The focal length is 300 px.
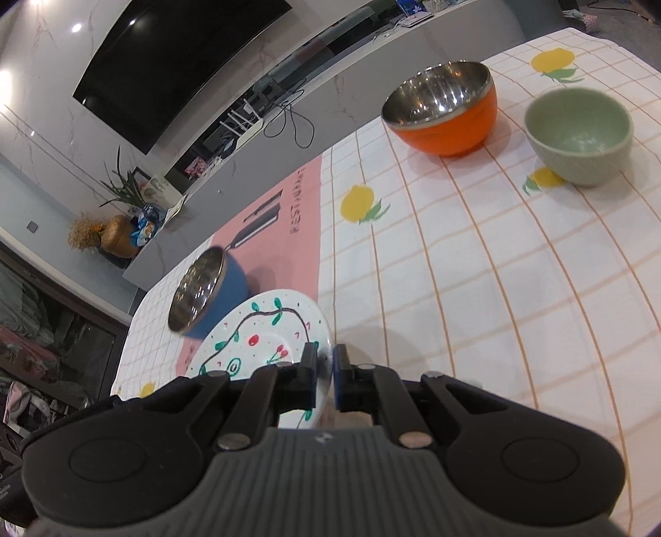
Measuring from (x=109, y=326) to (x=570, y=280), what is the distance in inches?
112.65

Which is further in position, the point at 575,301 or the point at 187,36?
the point at 187,36

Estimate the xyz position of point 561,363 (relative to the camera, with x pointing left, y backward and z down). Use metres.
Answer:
(-0.144, -0.143, 0.052)

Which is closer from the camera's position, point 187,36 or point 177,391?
point 177,391

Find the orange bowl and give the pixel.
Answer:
(442, 108)

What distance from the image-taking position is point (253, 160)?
149.0 centimetres

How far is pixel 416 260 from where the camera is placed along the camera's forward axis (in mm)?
261

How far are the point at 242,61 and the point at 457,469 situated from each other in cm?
177.1

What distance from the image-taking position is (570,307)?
15.3 centimetres

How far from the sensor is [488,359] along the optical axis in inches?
7.01

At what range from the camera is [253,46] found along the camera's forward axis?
1.23m

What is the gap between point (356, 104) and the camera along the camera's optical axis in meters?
1.29

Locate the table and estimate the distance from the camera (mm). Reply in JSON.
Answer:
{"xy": [475, 289], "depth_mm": 210}

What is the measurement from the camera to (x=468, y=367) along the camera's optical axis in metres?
0.18

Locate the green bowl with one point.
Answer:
(578,136)

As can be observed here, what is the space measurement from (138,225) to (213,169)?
919mm

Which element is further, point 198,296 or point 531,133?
point 198,296

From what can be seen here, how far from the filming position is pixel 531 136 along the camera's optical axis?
0.569ft

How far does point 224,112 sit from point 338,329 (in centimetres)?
167.4

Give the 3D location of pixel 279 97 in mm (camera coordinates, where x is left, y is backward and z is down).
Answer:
(247, -1454, -972)
